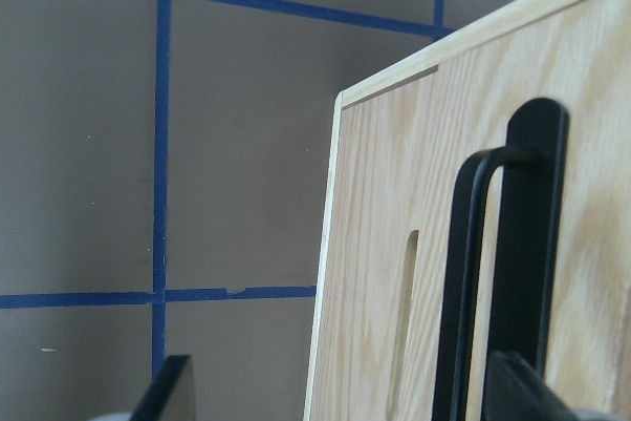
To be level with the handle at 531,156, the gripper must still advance 49 mm.
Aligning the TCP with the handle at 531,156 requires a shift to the right.
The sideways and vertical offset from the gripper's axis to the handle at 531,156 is 76 mm to the right and 67 mm up.
